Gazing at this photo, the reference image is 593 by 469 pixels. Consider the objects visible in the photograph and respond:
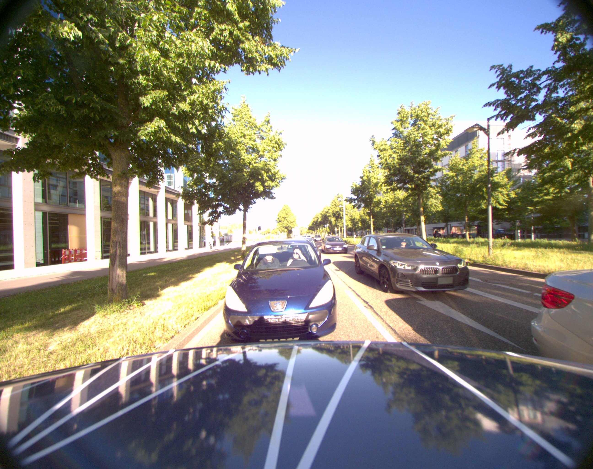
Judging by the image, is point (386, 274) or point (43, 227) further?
point (43, 227)

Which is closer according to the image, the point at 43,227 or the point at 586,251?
the point at 586,251

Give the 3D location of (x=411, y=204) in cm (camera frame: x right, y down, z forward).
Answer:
(1897, -541, 3464)

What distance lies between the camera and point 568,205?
71.6 ft

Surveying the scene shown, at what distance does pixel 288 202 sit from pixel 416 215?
38.8 metres

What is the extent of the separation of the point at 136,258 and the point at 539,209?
4204cm

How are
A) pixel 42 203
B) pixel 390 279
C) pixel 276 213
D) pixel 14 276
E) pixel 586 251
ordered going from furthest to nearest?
pixel 276 213 > pixel 42 203 > pixel 586 251 > pixel 14 276 > pixel 390 279

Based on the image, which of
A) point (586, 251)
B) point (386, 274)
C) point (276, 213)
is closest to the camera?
point (386, 274)

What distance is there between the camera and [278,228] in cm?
5410

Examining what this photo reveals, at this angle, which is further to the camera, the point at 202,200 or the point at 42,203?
the point at 42,203

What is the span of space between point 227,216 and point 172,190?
12.8 meters

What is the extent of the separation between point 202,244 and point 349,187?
25.8 m

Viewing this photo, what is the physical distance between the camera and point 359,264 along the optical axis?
7.48 metres

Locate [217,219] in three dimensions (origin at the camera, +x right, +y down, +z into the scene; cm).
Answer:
(-543, -121, 1416)

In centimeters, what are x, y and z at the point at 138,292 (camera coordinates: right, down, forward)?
(-491, 172, 643)

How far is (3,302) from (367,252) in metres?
10.6

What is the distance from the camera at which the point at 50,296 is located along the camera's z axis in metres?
6.41

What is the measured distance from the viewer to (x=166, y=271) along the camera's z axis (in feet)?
33.6

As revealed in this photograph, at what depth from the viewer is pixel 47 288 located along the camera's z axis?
292 inches

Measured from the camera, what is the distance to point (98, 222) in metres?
15.0

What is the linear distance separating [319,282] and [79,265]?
17.1 meters

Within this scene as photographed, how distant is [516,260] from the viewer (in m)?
9.16

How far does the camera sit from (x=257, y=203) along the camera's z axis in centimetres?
1539
